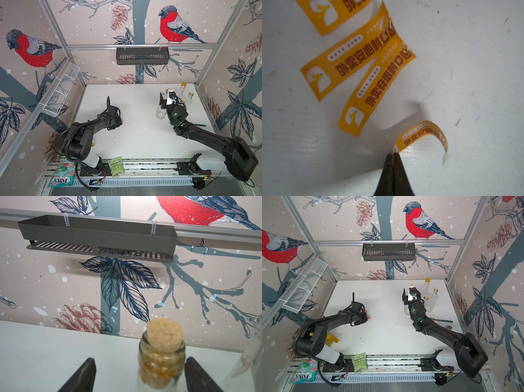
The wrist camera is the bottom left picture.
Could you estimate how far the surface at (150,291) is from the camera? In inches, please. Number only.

20.5

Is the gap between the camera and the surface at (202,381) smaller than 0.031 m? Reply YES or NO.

NO

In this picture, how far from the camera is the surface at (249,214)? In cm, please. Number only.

37.5

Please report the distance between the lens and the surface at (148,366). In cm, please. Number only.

7.5

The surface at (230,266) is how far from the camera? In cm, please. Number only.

43.6

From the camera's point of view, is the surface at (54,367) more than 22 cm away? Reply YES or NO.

YES

